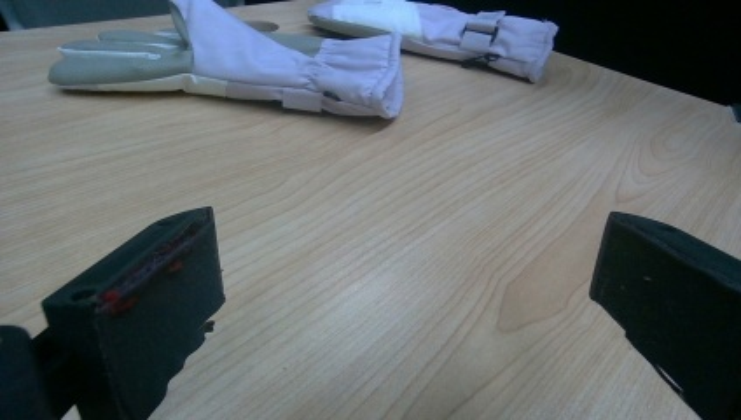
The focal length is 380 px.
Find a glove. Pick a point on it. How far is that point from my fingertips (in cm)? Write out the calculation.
Where the fingertips would meet: at (403, 235), depth ≈ 11.4 cm
Glove: at (224, 60), depth ≈ 25.7 cm
Forward = object depth - fingertip depth = 25.7 - 11.4 = 14.3 cm
Right of the fingertips ≈ -10.9 cm
Down from the fingertips ≈ -10.9 cm
Distance = sqrt(forward^2 + right^2 + down^2) = sqrt(14.3^2 + (-10.9)^2 + (-10.9)^2) = 21.0 cm
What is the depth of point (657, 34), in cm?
40.2
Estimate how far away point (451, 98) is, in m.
0.31
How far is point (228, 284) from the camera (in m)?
0.15
